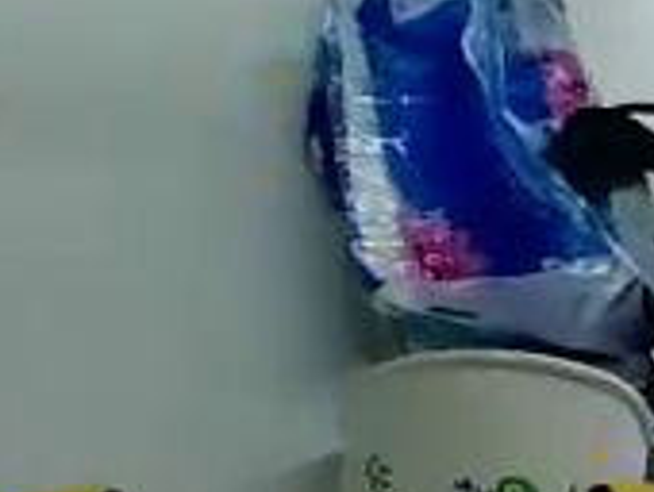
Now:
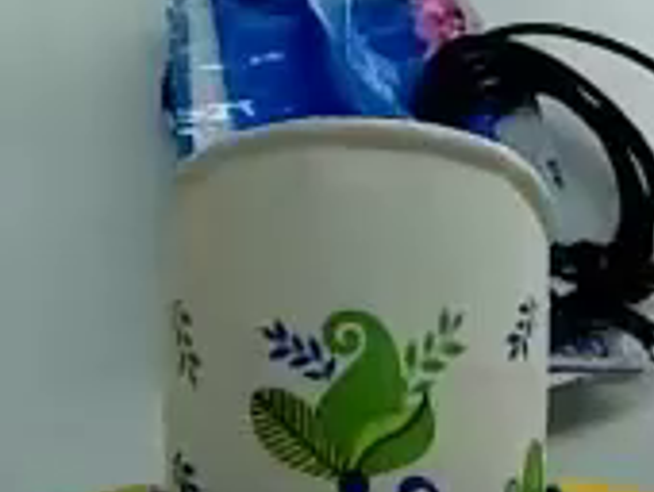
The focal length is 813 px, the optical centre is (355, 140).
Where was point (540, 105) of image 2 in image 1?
[649, 182]
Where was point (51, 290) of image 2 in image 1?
[186, 297]
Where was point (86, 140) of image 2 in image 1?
[224, 152]
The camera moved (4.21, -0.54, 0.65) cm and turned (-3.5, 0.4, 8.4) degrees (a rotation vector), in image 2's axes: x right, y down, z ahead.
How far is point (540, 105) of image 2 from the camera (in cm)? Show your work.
Match in image 1: (649, 182)
Lens distortion: too large to triangulate
Depth ≈ 30.2 cm
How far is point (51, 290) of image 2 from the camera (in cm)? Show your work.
Match in image 1: (186, 297)
Lens distortion: too large to triangulate
Depth ≈ 21.0 cm
